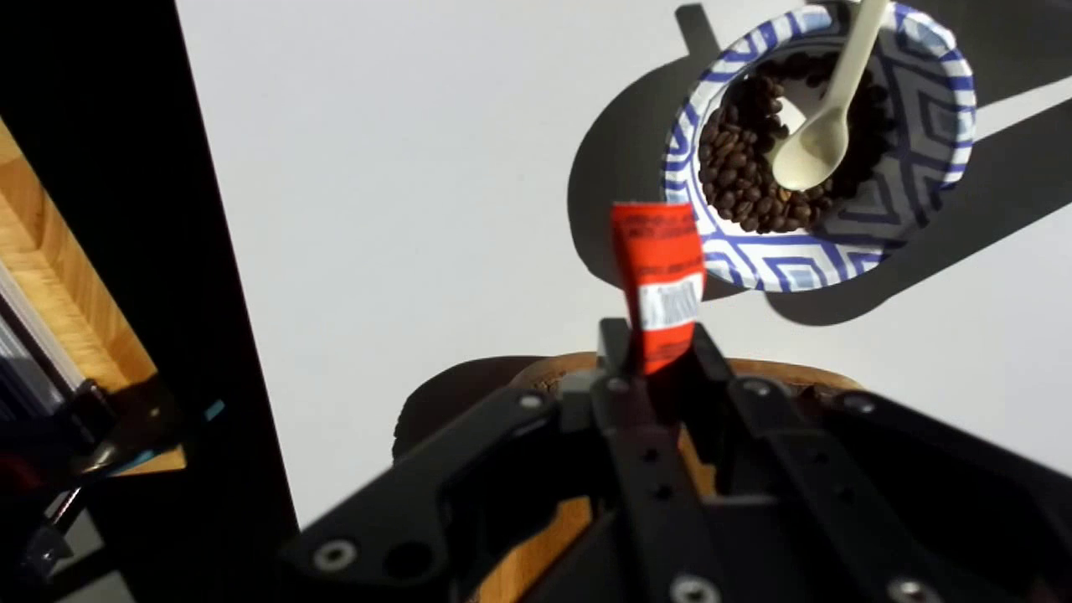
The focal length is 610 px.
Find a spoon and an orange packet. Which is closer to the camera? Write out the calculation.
Spoon: pixel (809, 153), depth ≈ 32.5 cm
Orange packet: pixel (657, 237), depth ≈ 13.8 cm
Comparison: 13.8 < 32.5
Closer to the camera: orange packet
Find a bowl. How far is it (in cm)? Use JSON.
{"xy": [798, 260], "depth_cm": 33.8}
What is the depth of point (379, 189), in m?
0.338
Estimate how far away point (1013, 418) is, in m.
0.441
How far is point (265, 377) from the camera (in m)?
0.411
